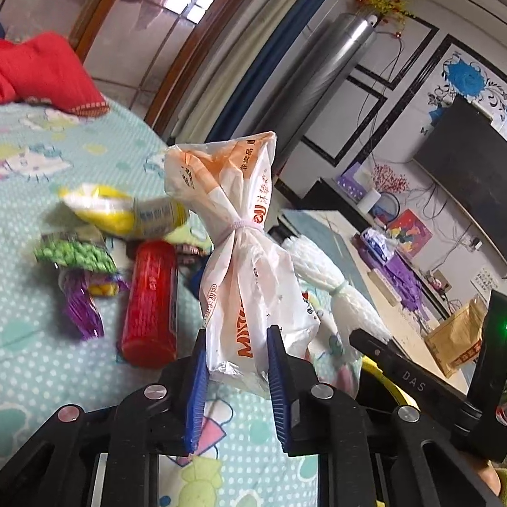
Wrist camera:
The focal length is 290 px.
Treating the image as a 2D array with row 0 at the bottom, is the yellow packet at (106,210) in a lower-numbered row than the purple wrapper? no
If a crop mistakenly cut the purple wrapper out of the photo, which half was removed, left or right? left
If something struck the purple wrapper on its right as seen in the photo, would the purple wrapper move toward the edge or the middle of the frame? the edge
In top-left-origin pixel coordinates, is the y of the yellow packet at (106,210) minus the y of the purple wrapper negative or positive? negative
